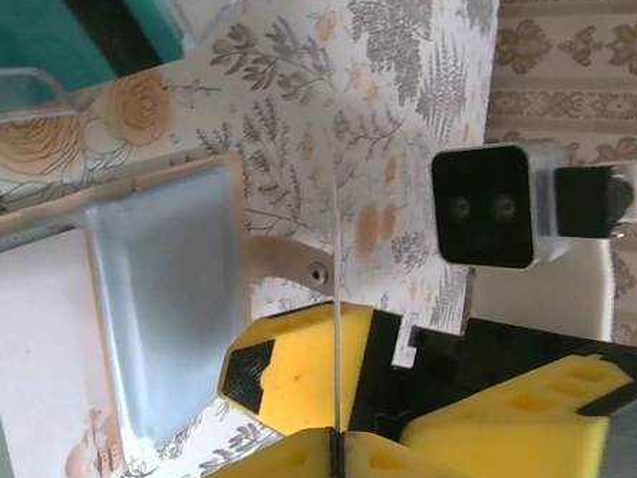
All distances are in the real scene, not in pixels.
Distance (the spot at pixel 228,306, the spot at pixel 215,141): 69 millimetres.
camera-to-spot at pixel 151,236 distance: 189 millimetres.
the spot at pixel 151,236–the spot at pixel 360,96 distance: 200 millimetres.
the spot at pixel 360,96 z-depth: 350 millimetres.
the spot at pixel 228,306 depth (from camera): 239 millimetres.
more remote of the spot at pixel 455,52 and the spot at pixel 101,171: The spot at pixel 455,52.
